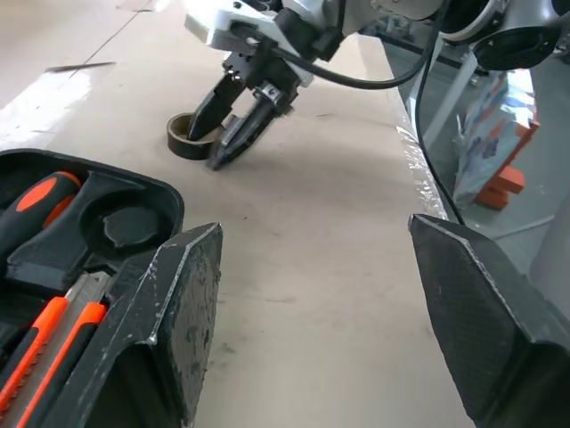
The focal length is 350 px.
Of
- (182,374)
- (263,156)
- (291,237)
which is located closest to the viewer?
(182,374)

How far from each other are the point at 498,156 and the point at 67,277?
1.45 meters

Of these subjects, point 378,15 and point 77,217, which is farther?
point 378,15

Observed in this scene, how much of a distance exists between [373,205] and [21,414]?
256mm

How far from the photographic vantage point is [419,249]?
97 millimetres

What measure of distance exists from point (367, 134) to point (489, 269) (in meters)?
0.33

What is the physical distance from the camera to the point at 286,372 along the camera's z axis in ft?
0.62

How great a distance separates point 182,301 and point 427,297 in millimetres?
63

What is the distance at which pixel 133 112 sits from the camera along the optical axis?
1.079 ft

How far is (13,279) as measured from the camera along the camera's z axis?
181 millimetres

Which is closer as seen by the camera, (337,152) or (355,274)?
(355,274)

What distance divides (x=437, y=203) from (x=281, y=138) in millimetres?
157

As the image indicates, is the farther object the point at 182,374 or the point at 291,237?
the point at 291,237

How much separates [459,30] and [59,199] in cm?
32.0

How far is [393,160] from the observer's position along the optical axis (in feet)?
1.15

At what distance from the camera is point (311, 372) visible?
19.1 centimetres

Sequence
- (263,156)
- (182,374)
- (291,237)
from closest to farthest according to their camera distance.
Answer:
(182,374)
(291,237)
(263,156)

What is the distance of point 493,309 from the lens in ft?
0.20

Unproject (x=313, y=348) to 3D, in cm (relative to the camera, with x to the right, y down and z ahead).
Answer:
(1.6, 7.7, 20.1)

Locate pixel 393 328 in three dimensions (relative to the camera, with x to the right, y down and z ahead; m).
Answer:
(0.067, 0.071, 0.219)

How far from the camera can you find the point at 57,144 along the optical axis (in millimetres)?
282

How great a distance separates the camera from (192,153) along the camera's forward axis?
0.29 metres

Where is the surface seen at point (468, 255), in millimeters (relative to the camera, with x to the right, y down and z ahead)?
(37, 8, 70)
